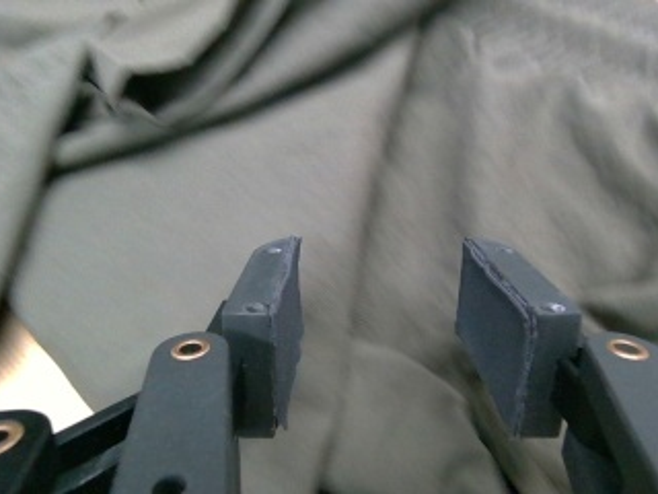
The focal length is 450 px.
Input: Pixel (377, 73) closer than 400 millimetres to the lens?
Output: yes
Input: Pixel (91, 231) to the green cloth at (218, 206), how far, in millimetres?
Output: 48 millimetres
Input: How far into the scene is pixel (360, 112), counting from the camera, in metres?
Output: 0.17 metres
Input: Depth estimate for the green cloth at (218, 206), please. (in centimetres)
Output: 16 centimetres
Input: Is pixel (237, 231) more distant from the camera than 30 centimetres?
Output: no
